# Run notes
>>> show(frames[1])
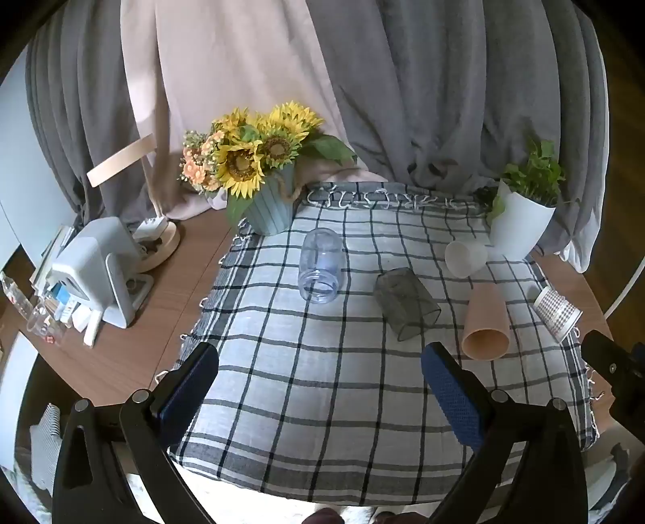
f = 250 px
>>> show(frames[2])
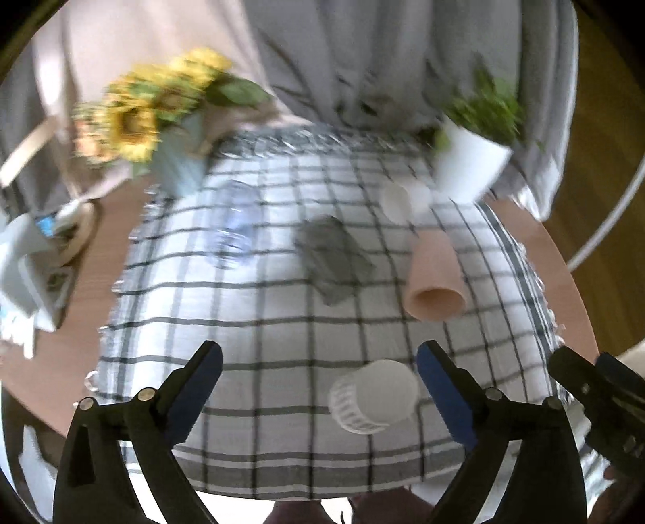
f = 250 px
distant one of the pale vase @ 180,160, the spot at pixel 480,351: pale vase @ 180,160
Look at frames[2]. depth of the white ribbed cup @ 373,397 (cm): 16.1
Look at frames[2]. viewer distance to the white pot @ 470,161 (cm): 34.2
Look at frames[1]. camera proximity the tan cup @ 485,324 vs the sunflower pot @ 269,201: tan cup
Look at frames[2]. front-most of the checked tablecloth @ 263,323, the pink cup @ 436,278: pink cup
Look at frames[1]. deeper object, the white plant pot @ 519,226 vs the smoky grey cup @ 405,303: white plant pot
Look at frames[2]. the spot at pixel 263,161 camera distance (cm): 47.3
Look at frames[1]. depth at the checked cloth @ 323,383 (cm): 30.4
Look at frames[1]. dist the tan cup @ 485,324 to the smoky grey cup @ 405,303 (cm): 11.6
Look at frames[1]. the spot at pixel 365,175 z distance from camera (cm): 59.5
